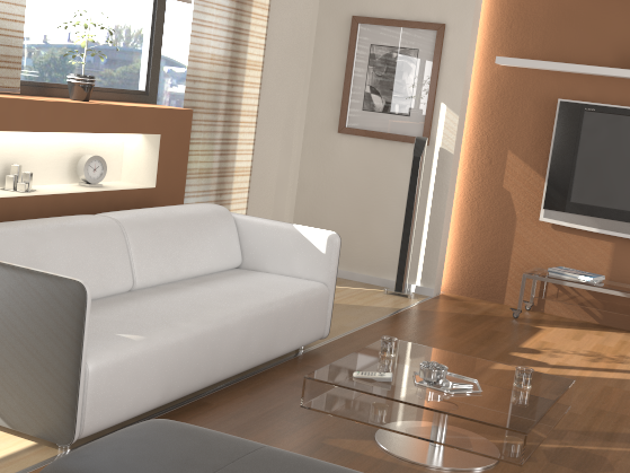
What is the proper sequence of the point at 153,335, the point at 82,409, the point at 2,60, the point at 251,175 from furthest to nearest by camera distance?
the point at 251,175
the point at 2,60
the point at 153,335
the point at 82,409

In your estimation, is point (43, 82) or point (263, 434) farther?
point (43, 82)

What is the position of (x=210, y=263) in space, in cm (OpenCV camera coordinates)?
(-56, 15, 536)

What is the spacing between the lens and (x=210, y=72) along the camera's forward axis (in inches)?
252

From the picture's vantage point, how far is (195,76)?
6.24 metres

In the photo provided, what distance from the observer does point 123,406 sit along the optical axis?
3812 mm

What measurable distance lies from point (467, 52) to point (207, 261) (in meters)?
2.90

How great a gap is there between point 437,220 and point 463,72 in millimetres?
1091

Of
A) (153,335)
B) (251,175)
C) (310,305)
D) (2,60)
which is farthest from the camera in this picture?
(251,175)

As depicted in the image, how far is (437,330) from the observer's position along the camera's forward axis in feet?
20.9

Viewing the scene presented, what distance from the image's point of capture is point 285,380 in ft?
16.0

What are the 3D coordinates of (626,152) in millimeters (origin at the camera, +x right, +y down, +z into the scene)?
(2162, -579, 6958)

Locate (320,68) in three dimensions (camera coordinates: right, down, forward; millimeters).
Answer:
(43, -1293, 7712)

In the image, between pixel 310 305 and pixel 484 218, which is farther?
pixel 484 218

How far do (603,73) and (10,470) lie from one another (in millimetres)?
4968

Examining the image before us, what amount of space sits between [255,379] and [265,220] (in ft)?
3.67

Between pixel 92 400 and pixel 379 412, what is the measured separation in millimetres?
1130

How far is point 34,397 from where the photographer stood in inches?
142

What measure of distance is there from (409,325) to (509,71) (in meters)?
2.17

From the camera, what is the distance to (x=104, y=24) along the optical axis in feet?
18.9

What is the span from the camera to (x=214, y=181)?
668 centimetres

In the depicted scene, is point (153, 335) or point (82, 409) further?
point (153, 335)

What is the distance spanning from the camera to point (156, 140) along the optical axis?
5.88 meters
